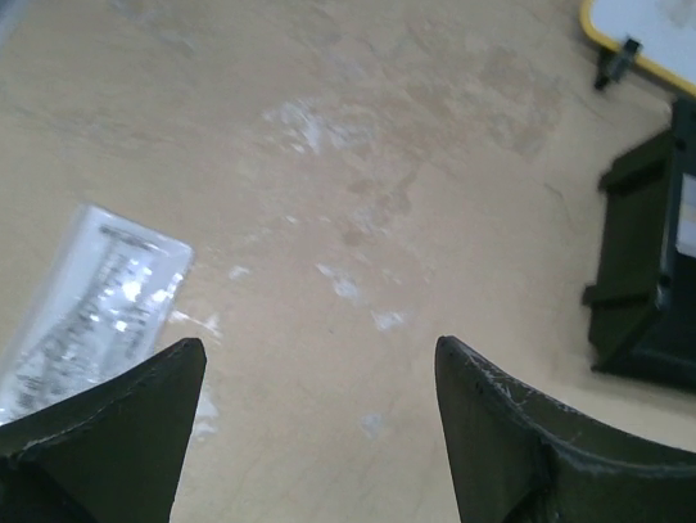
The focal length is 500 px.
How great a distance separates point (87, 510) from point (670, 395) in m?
0.401

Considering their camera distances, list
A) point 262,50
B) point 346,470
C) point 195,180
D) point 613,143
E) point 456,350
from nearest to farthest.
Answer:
point 456,350 → point 346,470 → point 195,180 → point 262,50 → point 613,143

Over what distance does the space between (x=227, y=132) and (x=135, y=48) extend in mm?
92

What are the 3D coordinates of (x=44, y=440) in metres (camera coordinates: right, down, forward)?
(-0.044, 0.026, 0.072)

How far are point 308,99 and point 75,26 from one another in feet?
0.573

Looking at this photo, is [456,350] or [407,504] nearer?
[456,350]

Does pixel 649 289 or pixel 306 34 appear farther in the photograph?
pixel 306 34

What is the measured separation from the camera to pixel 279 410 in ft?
1.063

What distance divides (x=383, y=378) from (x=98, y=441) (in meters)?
0.269

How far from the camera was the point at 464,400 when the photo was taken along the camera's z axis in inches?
4.45

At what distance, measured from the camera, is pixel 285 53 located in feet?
1.221

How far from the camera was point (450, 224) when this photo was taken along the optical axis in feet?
1.195

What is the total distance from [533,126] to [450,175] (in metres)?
0.082

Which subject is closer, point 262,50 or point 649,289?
point 649,289

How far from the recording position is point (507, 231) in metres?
0.369

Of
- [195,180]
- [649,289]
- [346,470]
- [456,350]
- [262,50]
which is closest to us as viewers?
[456,350]

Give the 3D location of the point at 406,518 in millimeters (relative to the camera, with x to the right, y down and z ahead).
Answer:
(38, 167, 322)

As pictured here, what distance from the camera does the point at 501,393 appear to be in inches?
3.80

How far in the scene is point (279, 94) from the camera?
365mm

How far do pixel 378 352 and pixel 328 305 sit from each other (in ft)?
0.154

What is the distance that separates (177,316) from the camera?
0.326 meters

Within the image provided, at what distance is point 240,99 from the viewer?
1.183ft

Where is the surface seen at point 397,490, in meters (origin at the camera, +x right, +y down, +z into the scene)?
(0.032, 0.149, 0.325)
